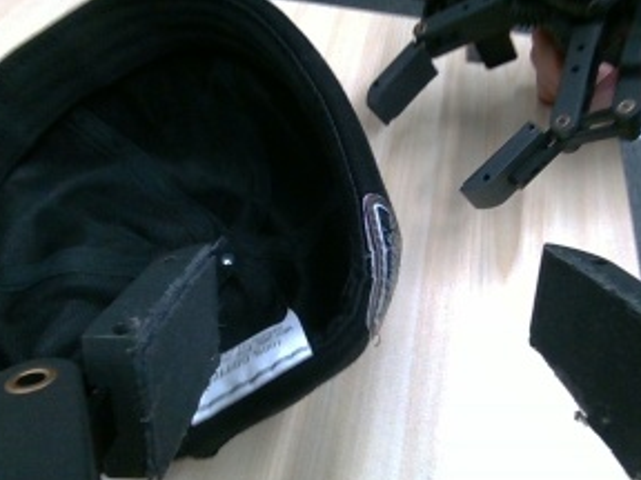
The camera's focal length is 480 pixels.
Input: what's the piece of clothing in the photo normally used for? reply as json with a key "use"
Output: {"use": "worn on the head"}
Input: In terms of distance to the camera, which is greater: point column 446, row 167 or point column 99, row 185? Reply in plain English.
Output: For point column 446, row 167 versus point column 99, row 185, the deeper object is point column 446, row 167.
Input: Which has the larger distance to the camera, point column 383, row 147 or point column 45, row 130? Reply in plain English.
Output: Between point column 45, row 130 and point column 383, row 147, the one that lies farther from the camera is point column 383, row 147.
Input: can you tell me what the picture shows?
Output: an upturned black cap with a white label inside sits on a pale wood-look surface, with gripper jaws in the foreground and another black mechanical gripper at the top right.
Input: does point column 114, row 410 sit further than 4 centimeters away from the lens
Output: yes
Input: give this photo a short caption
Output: black cap between gripper jaws
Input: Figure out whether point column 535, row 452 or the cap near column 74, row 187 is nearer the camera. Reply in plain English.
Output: Of the cap near column 74, row 187 and point column 535, row 452, the one in front from the camera's view is point column 535, row 452.
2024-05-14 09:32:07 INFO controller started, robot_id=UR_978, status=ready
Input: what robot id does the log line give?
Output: the robot id in the log line is UR_978.
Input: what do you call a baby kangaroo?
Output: a joey
